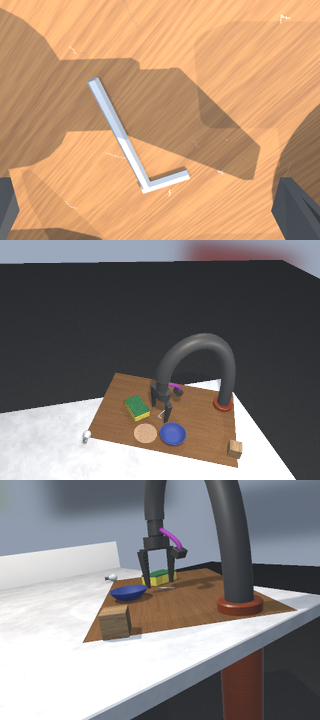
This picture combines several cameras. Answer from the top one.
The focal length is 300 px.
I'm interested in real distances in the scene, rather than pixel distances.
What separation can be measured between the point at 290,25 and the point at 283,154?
5.1 cm

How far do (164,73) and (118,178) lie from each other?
49 mm

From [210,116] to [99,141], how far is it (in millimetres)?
43

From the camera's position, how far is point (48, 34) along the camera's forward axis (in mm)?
92

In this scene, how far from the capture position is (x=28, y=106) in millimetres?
103

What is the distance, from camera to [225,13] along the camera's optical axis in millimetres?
95

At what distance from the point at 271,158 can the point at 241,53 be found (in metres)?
0.05

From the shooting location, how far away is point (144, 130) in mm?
112

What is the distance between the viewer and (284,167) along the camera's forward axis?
0.416ft

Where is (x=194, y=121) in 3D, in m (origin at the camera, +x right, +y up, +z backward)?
(0.013, -0.001, -0.112)

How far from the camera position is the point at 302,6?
96 millimetres

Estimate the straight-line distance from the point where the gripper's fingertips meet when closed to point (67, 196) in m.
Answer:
0.04

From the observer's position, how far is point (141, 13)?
0.302 feet

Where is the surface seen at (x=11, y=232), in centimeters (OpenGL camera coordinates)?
(-6.8, -5.2, -13.2)

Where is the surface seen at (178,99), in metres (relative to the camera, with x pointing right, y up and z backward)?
(0.006, 0.008, -0.107)

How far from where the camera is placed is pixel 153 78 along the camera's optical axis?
103 millimetres

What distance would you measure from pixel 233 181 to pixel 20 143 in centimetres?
8.8

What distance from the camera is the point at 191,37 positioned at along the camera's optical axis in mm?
97

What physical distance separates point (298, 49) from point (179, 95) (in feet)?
0.14
